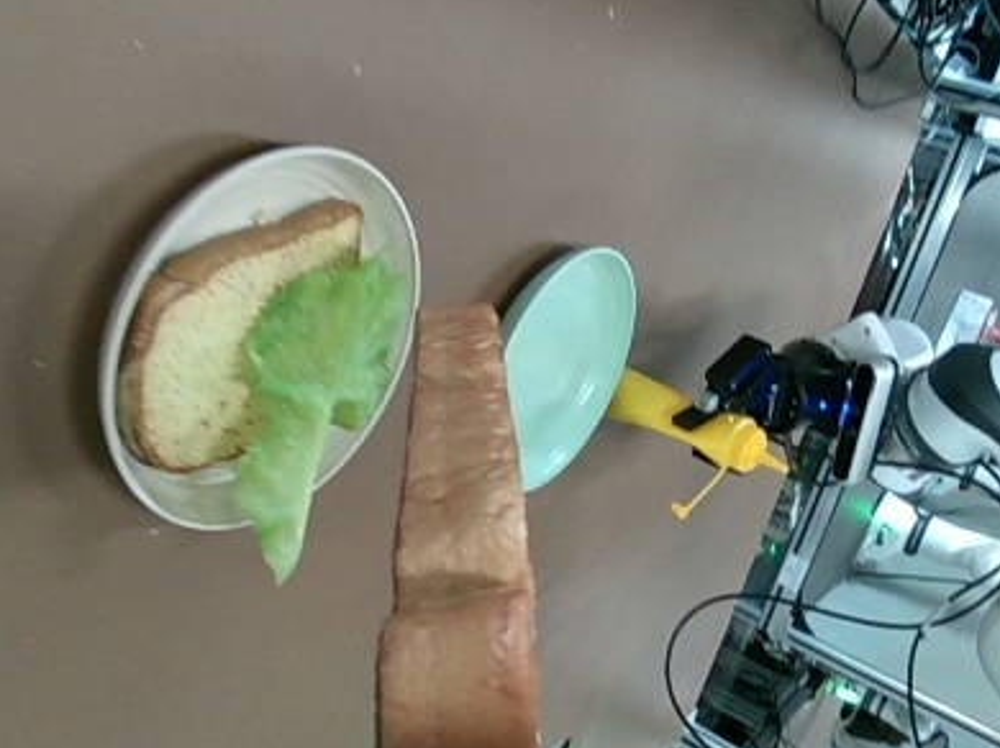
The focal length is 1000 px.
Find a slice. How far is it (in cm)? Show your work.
Location: (183, 380)
Edge pixels: (142, 456), (283, 218)
Size in the image = √((283 − 142)² + (456 − 218)²) = 277 px
Physical size ≈ 12.6 cm
Distance from the camera = focal length × physical size / size in the image = 1000 × 12.6 / 277 = 45.5 cm
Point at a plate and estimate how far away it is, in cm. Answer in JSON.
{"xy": [262, 188], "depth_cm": 45.1}
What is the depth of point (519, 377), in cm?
73.5
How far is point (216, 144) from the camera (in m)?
0.433
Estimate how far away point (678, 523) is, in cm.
126.0
